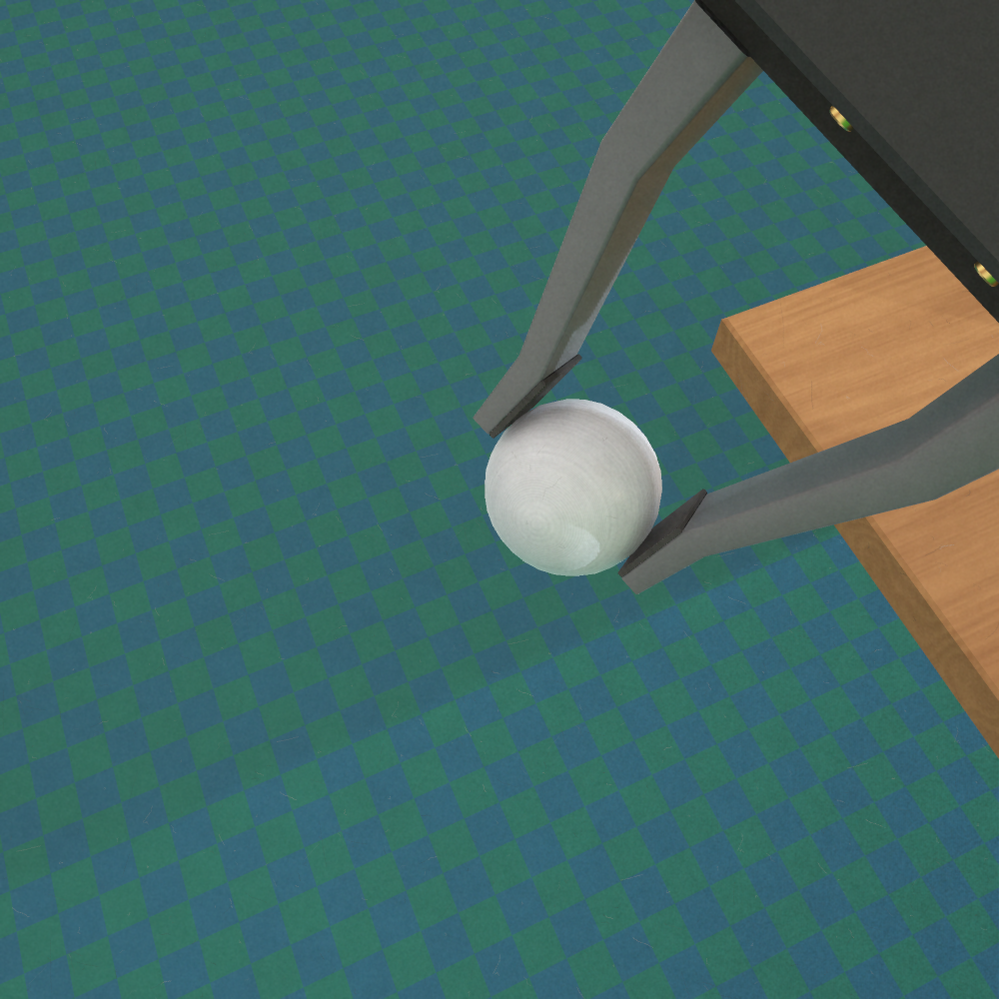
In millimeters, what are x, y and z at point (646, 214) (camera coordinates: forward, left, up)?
(197, -32, 61)

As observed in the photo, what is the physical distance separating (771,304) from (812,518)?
0.330 m

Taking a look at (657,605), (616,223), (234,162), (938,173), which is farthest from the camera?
(234,162)

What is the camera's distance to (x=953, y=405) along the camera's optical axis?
175 millimetres

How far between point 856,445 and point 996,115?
3.02 inches

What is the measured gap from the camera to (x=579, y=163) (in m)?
1.732

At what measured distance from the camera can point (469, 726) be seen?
3.946ft

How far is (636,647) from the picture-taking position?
125.8cm

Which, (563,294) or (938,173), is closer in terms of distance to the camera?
(938,173)

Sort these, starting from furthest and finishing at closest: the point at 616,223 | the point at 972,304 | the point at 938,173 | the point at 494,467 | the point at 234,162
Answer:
the point at 234,162 > the point at 972,304 > the point at 494,467 > the point at 616,223 > the point at 938,173

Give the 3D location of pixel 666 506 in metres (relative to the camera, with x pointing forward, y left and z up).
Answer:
(1.368, -0.250, -0.011)

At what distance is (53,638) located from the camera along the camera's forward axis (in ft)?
4.123

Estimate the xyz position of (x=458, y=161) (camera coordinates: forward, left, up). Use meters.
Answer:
(1.731, 0.078, 0.640)

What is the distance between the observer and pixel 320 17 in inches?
76.57

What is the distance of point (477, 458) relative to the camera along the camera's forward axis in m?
1.407

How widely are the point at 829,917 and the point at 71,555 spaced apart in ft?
3.668

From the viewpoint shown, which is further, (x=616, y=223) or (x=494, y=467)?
(x=494, y=467)

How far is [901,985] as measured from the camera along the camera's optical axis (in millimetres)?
1059

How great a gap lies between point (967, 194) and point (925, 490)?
58mm

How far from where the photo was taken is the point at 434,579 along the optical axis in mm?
1306

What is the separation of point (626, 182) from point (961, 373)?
35.9 cm

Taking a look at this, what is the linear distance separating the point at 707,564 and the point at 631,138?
1.195 m
